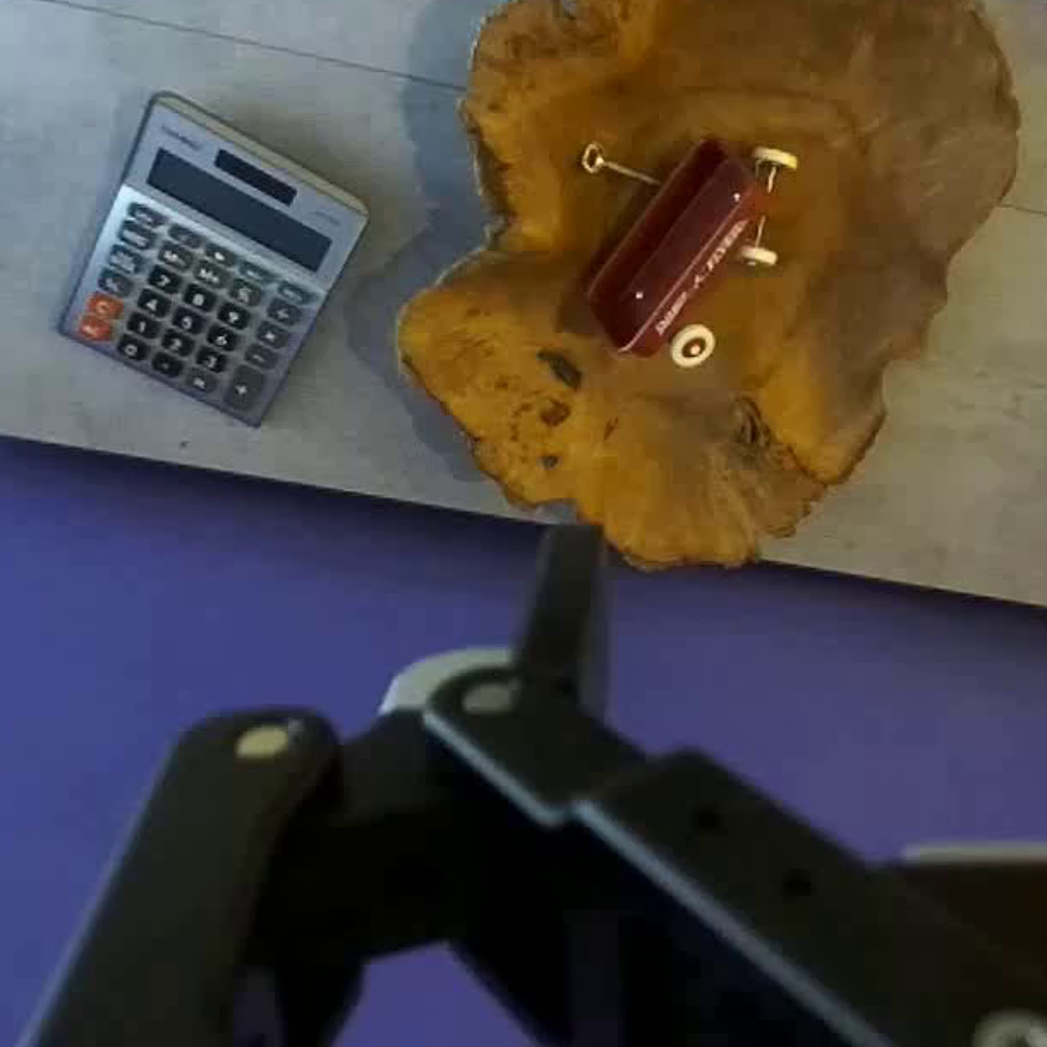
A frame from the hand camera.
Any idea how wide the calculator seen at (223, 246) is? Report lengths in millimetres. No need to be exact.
103
